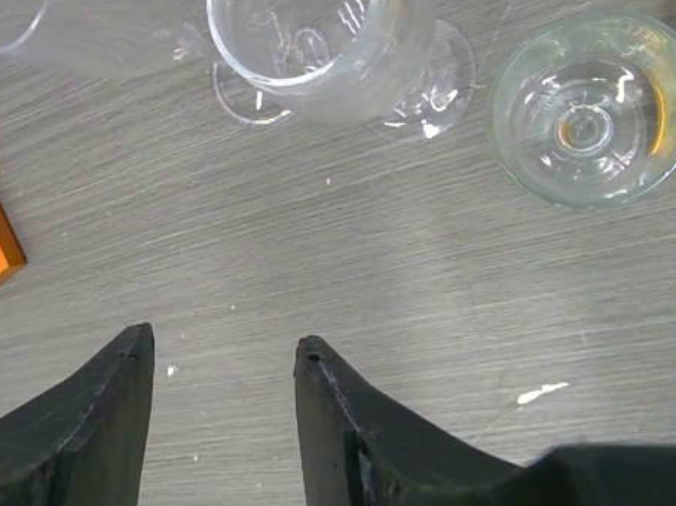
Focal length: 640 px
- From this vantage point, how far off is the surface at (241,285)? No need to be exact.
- 41 cm
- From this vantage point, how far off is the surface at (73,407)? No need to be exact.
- 9 cm
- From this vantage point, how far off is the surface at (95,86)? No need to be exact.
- 43 cm
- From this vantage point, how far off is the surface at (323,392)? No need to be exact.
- 10 cm
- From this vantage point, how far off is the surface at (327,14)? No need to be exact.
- 23 cm
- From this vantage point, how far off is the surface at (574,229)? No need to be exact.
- 35 cm
